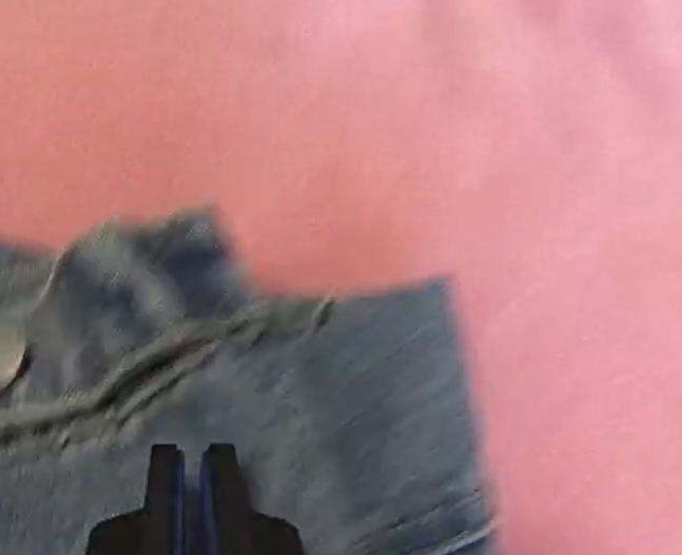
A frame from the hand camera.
the point at (653, 549) depth - 12.8 centimeters
the point at (39, 544) range from camera - 11.8 centimeters
distant one of the point at (425, 505), the point at (312, 239) - the point at (312, 239)
the point at (560, 132) range from camera - 18.9 centimeters
